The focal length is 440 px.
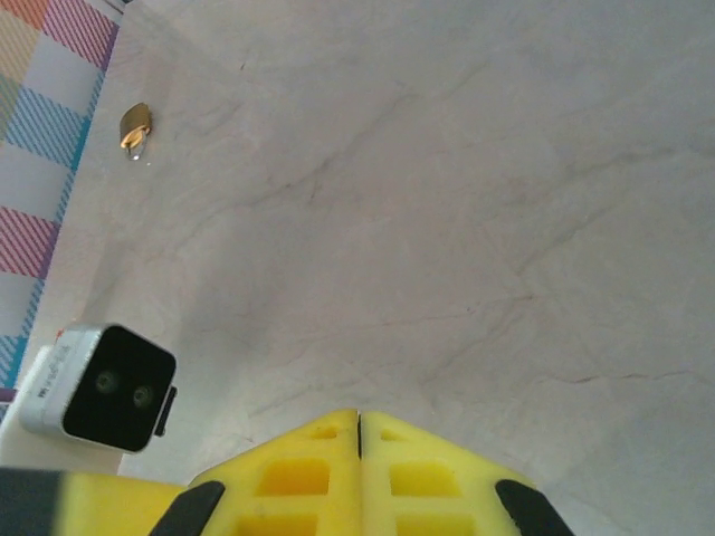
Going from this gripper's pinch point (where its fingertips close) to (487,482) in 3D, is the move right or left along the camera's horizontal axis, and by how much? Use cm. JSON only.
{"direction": "right", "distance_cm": 1.8}

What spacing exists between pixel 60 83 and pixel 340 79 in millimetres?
520

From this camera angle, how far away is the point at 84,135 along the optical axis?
691 millimetres

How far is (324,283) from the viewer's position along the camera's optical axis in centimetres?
34.6

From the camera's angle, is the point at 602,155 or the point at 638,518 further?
the point at 602,155

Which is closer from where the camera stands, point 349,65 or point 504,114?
point 504,114

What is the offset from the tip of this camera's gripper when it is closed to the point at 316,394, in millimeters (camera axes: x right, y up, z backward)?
(-28, -58, -232)

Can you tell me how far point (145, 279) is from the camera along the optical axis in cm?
47.3

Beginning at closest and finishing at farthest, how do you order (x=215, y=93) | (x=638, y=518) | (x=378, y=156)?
(x=638, y=518) → (x=378, y=156) → (x=215, y=93)

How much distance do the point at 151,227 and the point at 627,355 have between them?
46.4 cm

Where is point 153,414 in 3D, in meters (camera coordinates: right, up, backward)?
(-0.081, -0.059, -0.178)

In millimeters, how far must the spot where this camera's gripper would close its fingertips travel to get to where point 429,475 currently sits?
24

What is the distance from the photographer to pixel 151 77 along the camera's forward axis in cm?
57.8

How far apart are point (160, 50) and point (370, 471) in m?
0.66

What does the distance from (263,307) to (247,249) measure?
6.1cm

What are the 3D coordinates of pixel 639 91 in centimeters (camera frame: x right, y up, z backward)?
(17.0, 10.6, -25.8)

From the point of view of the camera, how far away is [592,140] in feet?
0.87

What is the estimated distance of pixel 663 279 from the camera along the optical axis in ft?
0.75

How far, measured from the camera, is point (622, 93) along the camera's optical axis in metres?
0.26

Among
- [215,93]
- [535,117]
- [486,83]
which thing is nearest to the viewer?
[535,117]

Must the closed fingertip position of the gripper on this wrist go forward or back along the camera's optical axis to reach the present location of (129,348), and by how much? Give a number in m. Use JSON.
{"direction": "forward", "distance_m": 0.077}

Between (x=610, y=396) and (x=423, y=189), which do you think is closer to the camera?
(x=610, y=396)

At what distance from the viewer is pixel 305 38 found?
0.43 metres

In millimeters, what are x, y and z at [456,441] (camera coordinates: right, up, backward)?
(63, -104, -265)

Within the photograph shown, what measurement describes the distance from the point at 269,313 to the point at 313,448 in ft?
0.99

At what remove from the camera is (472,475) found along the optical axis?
0.07m

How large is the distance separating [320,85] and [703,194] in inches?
12.01
